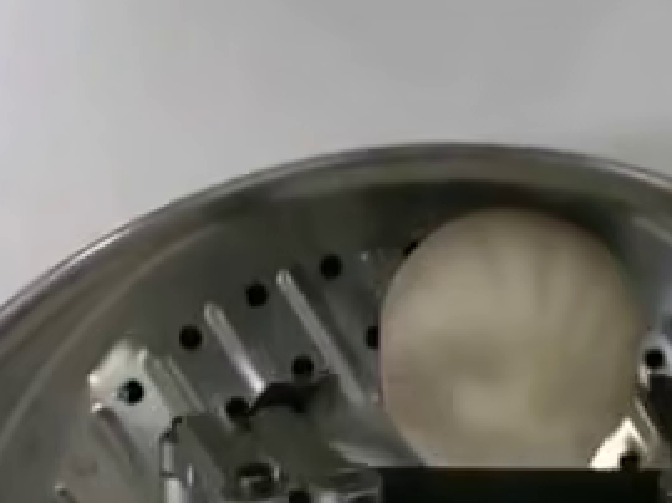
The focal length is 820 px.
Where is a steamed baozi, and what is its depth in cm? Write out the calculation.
Pixel: (499, 327)
Endpoints: (379, 337), (643, 337)
Span in pixels = 643 - 379 = 264 px
Real span ≈ 7.2 cm
Depth = focal length × real span / span in pixels = 820 × 7.2 / 264 = 22.4 cm
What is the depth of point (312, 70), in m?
0.383
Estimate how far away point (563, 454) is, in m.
0.208
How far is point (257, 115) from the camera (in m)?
0.381
